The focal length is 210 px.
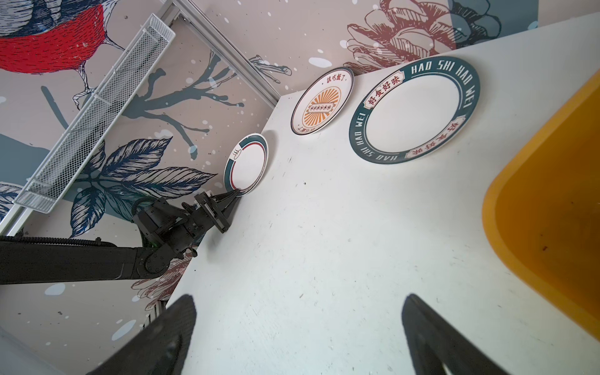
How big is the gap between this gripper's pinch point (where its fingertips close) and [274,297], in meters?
0.283

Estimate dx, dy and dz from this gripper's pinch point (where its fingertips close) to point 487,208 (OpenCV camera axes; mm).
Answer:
(137, -34, 58)

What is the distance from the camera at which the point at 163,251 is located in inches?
17.33

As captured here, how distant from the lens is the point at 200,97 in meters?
0.636

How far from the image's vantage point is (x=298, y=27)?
1.519ft

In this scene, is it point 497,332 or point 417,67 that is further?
point 417,67

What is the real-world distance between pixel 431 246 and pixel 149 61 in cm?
66.3

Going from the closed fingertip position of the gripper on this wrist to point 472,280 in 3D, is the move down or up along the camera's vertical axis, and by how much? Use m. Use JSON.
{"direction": "down", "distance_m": 0.033}

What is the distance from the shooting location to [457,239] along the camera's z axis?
0.217 meters

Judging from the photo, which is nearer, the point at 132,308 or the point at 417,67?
the point at 417,67

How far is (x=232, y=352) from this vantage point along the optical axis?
355mm

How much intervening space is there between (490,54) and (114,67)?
26.20 inches

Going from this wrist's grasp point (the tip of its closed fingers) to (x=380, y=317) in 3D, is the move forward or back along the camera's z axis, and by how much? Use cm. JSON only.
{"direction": "forward", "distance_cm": 13.8}

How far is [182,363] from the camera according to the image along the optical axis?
0.278 ft

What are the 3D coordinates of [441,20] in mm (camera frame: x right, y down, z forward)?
(216, -233, 318)

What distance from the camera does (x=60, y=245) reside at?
34.2 cm

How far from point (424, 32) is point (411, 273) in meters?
0.352

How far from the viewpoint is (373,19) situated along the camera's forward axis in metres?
0.369

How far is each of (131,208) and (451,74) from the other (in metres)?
0.768

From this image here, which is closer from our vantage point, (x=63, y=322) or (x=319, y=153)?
(x=319, y=153)

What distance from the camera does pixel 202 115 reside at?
0.647 m

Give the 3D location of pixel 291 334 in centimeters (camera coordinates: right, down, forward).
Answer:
(-1.0, 19.8, 29.5)

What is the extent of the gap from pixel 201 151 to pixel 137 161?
0.166 meters

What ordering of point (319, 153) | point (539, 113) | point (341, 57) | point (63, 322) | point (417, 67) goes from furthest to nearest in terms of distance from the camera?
point (63, 322), point (341, 57), point (319, 153), point (417, 67), point (539, 113)

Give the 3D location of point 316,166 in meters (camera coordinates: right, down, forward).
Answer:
(0.035, -0.033, 0.421)

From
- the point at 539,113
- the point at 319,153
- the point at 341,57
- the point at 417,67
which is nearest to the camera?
the point at 539,113

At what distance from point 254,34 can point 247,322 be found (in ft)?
2.041
